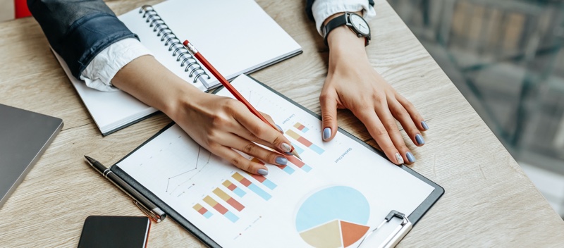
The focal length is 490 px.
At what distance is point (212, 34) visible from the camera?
0.95 m

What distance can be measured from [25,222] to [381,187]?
1.68 ft

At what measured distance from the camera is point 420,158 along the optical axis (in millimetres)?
763

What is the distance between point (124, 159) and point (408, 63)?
53 cm

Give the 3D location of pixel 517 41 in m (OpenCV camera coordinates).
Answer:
(0.77, -0.27, 1.60)

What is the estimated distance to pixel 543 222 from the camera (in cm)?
68

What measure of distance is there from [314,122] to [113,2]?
54cm

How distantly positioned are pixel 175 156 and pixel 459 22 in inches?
51.7

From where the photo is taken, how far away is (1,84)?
0.89 meters

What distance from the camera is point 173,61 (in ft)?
2.97

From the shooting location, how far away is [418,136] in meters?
0.78

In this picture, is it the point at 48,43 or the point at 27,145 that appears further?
the point at 48,43

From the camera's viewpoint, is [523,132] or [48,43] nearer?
[48,43]

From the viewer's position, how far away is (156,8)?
101cm

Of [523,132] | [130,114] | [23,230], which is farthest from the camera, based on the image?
[523,132]

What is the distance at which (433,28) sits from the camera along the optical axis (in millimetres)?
1751

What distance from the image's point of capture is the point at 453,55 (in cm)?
168

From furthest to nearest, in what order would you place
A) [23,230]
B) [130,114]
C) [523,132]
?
[523,132] > [130,114] > [23,230]

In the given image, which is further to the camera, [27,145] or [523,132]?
[523,132]

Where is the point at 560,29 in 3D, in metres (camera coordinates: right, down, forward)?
(0.85, -0.29, 1.50)

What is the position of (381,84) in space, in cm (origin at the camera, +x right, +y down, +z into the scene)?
(17, -7, 85)

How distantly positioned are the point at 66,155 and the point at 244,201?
1.00ft

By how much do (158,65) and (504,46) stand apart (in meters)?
1.24
